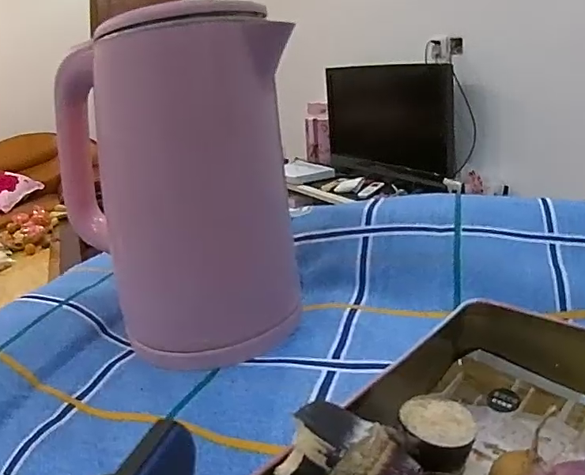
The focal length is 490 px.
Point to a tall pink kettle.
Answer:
[186, 188]

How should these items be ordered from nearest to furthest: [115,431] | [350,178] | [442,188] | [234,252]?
[115,431], [234,252], [442,188], [350,178]

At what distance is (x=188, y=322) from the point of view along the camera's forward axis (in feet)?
1.003

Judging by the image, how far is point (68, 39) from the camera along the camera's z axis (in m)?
3.625

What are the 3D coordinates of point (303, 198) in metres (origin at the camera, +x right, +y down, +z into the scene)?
(0.047, -0.179, 2.240)

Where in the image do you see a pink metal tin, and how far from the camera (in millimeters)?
(564, 326), 221 millimeters

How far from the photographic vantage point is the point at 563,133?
1.413 metres

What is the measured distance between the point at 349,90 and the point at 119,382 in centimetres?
201.6

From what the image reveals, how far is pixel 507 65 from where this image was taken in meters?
1.544

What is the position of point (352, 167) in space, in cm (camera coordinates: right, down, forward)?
(27.3, -33.1, 224.5)

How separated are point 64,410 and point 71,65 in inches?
9.42

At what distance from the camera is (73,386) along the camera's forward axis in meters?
0.292

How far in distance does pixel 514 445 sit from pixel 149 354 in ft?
0.790

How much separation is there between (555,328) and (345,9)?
2.365m

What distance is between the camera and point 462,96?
5.760 feet

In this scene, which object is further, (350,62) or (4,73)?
(4,73)

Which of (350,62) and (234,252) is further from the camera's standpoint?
(350,62)

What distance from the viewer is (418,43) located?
1.901 m

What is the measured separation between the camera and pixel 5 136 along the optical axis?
3.517m
